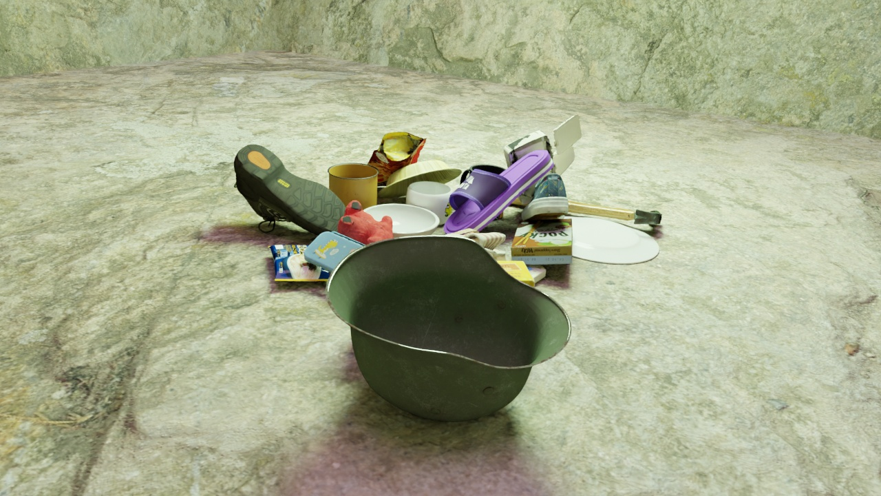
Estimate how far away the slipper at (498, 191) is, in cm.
122.0
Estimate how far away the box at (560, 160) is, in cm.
134.5
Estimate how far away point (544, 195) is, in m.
1.20
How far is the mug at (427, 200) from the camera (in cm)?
129.3
